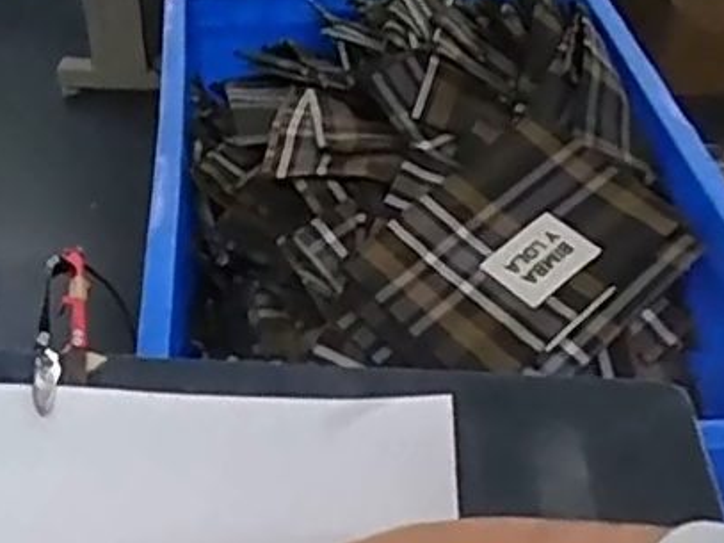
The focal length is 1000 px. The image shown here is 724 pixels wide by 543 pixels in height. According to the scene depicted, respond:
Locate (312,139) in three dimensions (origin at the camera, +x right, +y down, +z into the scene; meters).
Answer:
(-0.032, -0.085, 0.646)

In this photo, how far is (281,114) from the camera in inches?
26.27

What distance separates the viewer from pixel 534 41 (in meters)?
0.682

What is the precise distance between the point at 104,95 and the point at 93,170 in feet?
0.579

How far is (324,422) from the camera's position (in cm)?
39.8

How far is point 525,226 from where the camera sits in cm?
59.6

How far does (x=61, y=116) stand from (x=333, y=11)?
1.372m

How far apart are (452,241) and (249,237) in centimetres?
13.0

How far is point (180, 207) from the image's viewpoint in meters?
0.629

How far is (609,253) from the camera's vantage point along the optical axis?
1.940 feet

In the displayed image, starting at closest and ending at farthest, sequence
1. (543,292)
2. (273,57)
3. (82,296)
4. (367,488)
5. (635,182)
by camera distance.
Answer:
(367,488) → (82,296) → (543,292) → (635,182) → (273,57)

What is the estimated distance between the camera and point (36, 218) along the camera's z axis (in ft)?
7.013

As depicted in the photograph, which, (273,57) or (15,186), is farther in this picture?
(15,186)

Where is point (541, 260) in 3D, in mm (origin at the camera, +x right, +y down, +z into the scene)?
(102, -6, 584)

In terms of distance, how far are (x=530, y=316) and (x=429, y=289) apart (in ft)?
0.190

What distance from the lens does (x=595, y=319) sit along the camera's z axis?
1.869 feet

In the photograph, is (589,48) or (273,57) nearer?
(589,48)

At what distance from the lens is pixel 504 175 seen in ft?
2.033

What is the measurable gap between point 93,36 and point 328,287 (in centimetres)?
143.7

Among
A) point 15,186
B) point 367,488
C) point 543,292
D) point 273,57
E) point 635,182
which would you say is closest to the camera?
point 367,488

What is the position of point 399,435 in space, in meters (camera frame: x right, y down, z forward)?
(0.014, 0.064, 0.395)

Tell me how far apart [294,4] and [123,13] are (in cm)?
110.5

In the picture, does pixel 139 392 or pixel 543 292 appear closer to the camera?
pixel 139 392
